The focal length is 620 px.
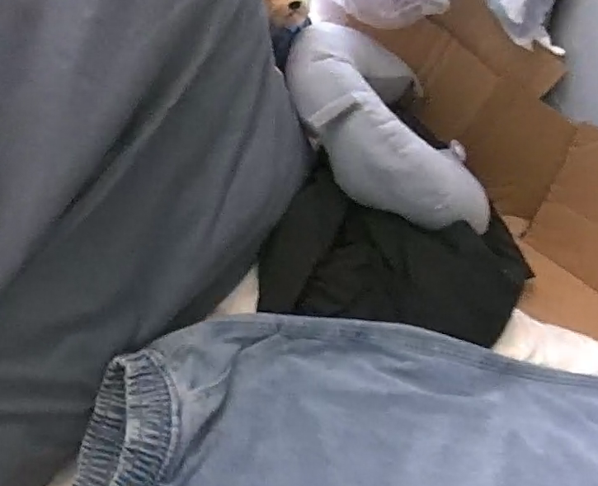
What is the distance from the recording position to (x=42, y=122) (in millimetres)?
357

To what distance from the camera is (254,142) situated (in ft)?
1.733

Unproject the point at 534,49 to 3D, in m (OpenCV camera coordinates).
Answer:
(0.268, -0.230, 0.639)

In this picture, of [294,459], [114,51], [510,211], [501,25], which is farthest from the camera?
[510,211]

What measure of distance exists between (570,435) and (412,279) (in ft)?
0.758

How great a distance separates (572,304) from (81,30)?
2.170 feet

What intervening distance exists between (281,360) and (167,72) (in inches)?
10.67

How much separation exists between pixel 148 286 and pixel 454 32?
0.460 metres

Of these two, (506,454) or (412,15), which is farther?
(412,15)

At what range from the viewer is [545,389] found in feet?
1.954

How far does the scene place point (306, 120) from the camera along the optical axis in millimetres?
575

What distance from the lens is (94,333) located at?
0.443m

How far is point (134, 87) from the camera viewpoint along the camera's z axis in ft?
1.322

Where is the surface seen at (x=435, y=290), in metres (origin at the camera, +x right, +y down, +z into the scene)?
(0.131, 0.042, 0.575)

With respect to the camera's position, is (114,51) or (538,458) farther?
(538,458)

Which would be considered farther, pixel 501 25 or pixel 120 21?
pixel 501 25

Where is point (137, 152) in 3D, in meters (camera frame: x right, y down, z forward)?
(-0.112, -0.067, 0.423)

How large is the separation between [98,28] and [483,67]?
1.522 ft

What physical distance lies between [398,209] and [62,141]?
0.329 meters

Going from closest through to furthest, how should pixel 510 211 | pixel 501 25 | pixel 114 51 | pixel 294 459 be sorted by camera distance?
pixel 114 51 < pixel 294 459 < pixel 501 25 < pixel 510 211

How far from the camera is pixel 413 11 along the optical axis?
0.631m

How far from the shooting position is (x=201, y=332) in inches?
20.38

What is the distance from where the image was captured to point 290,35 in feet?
1.958
